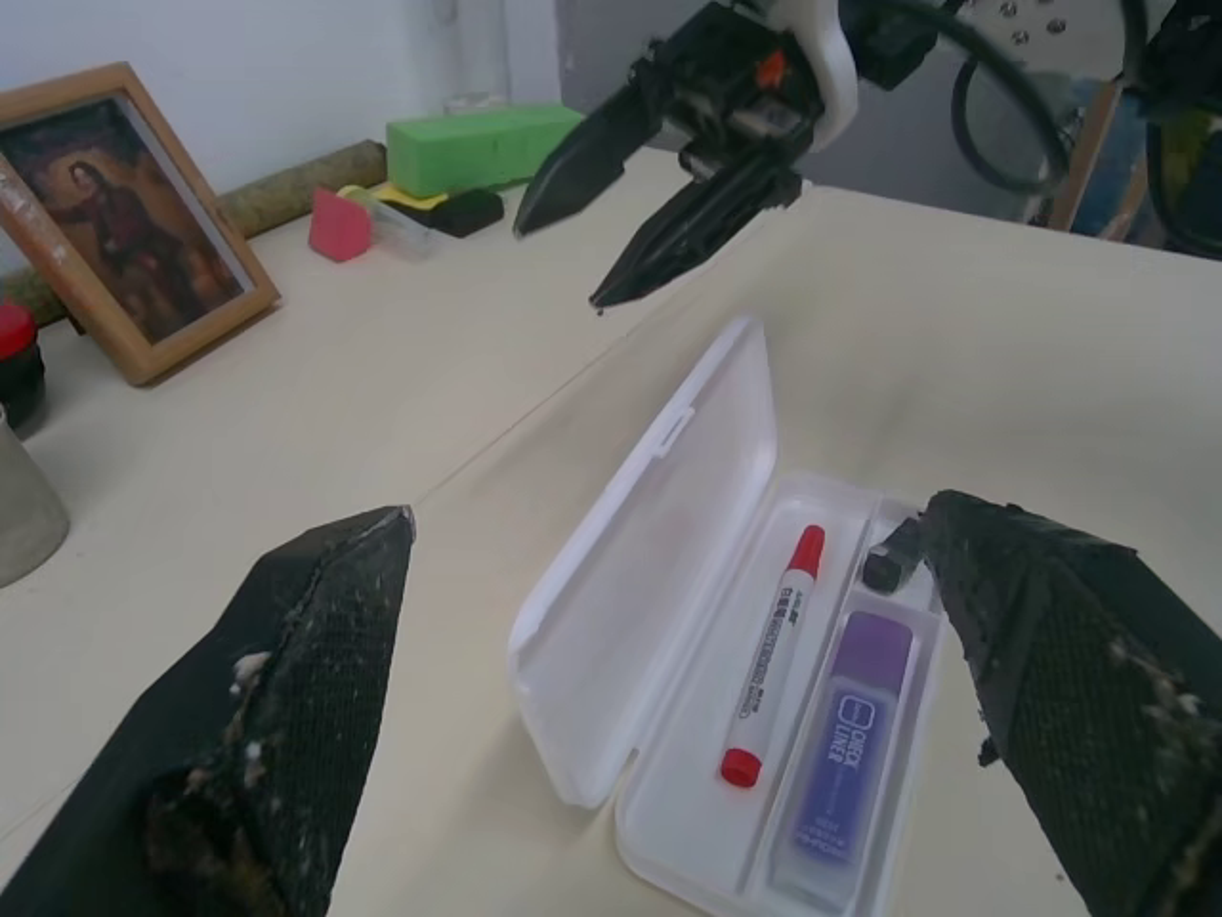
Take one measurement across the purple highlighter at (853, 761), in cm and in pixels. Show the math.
Real size ≈ 2.4 cm
Opposite edges: (810, 751), (882, 769)
Apparent size = √((882 − 810)² + (769 − 751)²) = 74 px
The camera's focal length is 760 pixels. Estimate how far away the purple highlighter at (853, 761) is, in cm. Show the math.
Depth = focal length × real size / apparent size = 760 × 2.4 / 74 = 24.6 cm
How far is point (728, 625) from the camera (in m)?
0.32
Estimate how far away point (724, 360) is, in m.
0.30
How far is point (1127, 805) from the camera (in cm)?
6.4
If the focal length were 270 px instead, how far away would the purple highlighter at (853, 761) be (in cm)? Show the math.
Depth = focal length × real size / apparent size = 270 × 2.4 / 74 = 8.8 cm
